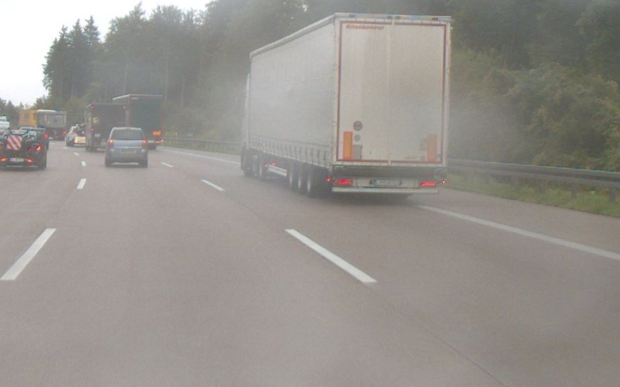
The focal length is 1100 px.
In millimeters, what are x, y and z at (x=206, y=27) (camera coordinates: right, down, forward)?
(-2134, -3277, 22658)

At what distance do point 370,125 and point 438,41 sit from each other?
7.22 ft

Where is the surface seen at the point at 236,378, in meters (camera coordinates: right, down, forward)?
(-0.47, 1.11, 6.98)

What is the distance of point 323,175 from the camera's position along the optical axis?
2322 cm

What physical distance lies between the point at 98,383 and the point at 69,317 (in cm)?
244

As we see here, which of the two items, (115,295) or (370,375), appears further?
(115,295)

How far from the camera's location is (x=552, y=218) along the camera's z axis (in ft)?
68.9

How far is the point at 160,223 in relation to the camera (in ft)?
60.8

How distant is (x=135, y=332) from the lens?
8604 millimetres

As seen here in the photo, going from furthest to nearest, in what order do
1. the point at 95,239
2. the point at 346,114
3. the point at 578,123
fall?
1. the point at 578,123
2. the point at 346,114
3. the point at 95,239

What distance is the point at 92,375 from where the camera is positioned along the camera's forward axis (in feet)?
23.1

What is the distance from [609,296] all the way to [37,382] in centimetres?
615

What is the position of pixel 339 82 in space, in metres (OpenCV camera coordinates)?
(0.60, -2.20, 23.02)

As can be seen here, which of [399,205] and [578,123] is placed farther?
[578,123]

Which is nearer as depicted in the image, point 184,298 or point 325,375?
point 325,375

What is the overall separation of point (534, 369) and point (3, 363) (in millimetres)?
3520

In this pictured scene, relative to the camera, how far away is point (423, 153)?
2342cm

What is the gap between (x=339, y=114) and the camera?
2306cm

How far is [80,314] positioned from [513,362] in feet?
11.9

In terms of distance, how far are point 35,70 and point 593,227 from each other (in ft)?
78.8

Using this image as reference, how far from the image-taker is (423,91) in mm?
23328

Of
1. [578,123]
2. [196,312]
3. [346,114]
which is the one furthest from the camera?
[578,123]

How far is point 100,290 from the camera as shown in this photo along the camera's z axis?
35.0ft
